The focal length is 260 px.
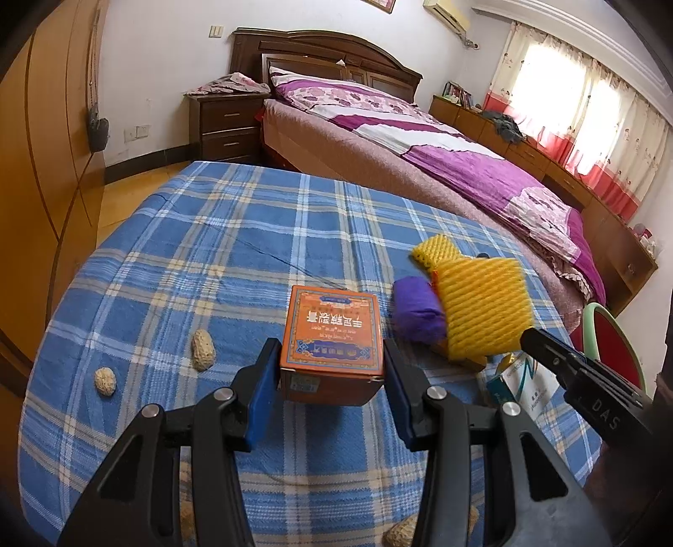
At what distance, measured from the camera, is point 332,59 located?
153.6cm

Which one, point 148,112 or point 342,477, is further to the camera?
point 148,112

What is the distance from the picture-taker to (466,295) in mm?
186

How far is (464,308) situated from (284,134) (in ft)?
4.522

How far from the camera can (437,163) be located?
82.5cm

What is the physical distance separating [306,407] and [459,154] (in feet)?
4.533

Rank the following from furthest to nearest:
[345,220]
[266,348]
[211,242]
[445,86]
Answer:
[445,86]
[345,220]
[211,242]
[266,348]

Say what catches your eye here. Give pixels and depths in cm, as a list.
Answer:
- plaid-cloth bench (236, 236): 23.0 cm
- orange cardboard box (332, 337): 11.1 cm

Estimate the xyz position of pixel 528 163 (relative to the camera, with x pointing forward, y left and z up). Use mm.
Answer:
(2067, -2190, 1282)

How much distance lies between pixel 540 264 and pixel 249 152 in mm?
1639

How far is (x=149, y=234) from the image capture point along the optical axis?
0.203 metres

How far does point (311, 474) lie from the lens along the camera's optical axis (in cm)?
11.3

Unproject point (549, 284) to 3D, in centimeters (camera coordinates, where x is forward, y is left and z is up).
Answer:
(55.3, -62.4, -1.8)

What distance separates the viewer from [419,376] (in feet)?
0.287

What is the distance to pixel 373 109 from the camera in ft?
4.977

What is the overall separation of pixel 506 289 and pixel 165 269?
282 millimetres

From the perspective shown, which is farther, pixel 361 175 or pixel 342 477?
pixel 361 175

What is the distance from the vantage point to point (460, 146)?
1.338 metres
